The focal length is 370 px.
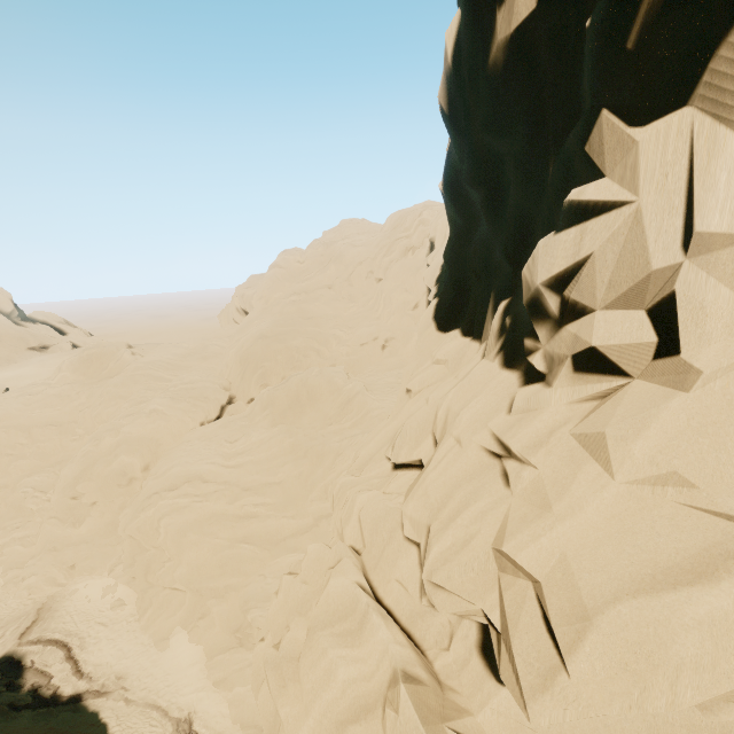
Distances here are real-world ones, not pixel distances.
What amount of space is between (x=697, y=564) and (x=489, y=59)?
23.7ft

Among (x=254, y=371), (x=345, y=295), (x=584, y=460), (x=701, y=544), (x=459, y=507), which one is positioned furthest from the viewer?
(x=345, y=295)

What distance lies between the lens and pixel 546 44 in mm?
5039

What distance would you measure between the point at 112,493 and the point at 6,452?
46.6 feet

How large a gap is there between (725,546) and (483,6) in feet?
25.0

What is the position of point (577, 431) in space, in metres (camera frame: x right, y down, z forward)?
(2.86, 0.88, 4.98)

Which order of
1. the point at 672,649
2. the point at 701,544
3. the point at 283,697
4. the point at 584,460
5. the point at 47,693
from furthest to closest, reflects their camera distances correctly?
the point at 47,693, the point at 283,697, the point at 584,460, the point at 701,544, the point at 672,649

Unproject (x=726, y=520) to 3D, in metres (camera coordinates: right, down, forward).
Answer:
(3.56, 1.52, 3.64)

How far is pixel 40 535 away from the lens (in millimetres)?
30875

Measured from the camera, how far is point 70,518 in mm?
30922

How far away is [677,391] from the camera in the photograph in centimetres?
427

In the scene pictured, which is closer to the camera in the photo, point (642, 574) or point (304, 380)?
point (642, 574)

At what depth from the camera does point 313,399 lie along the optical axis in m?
28.0

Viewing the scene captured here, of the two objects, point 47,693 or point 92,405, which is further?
point 92,405

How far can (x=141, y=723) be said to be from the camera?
19672 mm

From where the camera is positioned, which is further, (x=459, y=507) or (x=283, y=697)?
(x=283, y=697)

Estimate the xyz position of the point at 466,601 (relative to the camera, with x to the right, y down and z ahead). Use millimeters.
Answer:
(1381, 3265, 5109)

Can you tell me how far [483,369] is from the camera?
7.99m

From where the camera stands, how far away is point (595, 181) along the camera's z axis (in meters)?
4.41

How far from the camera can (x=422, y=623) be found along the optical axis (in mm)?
6742

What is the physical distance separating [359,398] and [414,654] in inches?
801

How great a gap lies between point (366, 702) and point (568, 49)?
991 cm

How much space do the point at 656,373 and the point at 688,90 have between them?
9.91 ft
